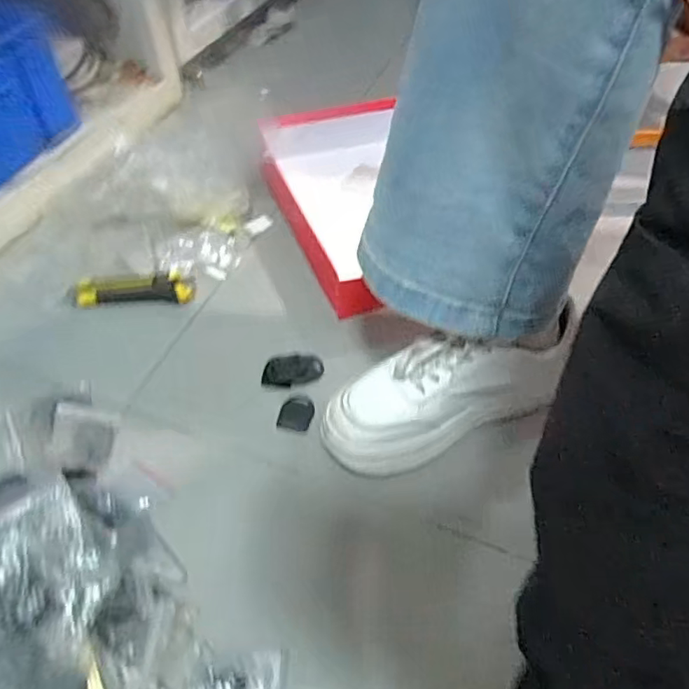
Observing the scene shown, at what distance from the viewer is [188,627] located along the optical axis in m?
0.405

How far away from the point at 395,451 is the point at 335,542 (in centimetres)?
9.1

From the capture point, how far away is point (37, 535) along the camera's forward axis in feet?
1.300

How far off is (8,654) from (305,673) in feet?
0.652

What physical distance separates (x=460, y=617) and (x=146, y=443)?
12.10 inches

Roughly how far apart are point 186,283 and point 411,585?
390mm

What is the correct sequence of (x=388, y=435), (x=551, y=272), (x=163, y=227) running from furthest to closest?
(x=163, y=227)
(x=388, y=435)
(x=551, y=272)

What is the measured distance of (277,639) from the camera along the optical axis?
41.2 cm

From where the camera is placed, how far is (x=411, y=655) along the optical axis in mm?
408

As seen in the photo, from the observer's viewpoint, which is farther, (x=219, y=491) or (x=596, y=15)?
(x=219, y=491)

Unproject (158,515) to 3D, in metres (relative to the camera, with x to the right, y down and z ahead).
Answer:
(-0.156, 0.143, 0.457)

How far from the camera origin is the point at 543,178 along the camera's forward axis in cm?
34.0

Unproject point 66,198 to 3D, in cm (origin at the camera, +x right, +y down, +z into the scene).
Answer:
(-34.3, -18.0, 67.4)

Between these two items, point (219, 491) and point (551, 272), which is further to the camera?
point (219, 491)

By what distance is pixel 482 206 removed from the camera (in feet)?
1.225

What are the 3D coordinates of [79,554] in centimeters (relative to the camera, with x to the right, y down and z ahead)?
(-19.6, 15.5, 40.3)

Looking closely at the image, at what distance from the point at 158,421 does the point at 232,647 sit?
0.694 feet

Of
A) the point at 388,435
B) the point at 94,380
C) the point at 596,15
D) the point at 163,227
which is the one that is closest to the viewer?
the point at 596,15

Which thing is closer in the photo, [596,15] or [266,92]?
[596,15]

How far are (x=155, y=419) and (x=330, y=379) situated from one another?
173 mm

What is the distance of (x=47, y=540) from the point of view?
397 mm

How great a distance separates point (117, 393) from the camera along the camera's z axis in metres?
0.533

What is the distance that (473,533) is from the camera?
1.493 feet
